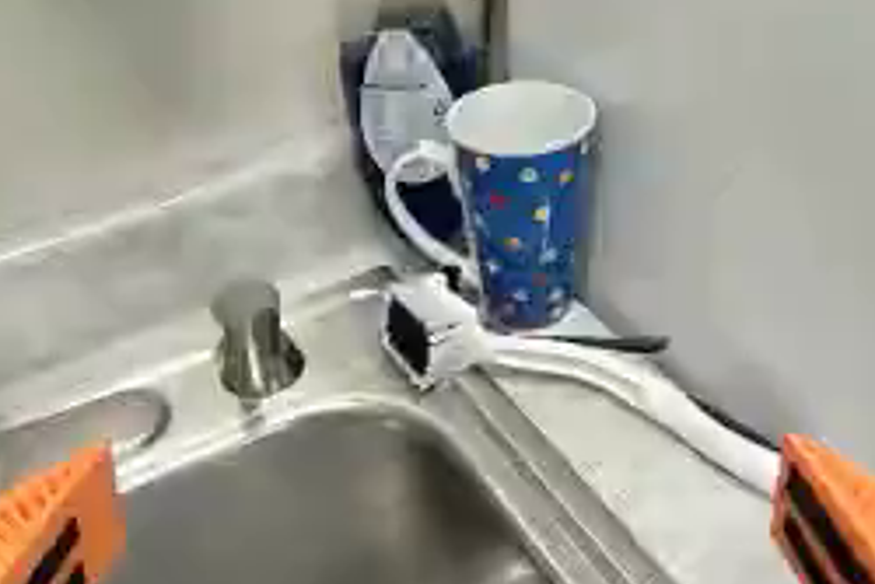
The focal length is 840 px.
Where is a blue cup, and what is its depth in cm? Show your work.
Position in the image: (530, 229)
Endpoints: (477, 287), (497, 85)
Size in pixels = sqrt((497 - 477)^2 + (287 - 85)^2) = 203 px
True size ≈ 12.8 cm
Distance = focal length * true size / size in pixels = 840 * 12.8 / 203 = 53.0 cm
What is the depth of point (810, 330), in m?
0.402
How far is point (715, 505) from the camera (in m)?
0.440
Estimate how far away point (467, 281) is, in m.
0.552
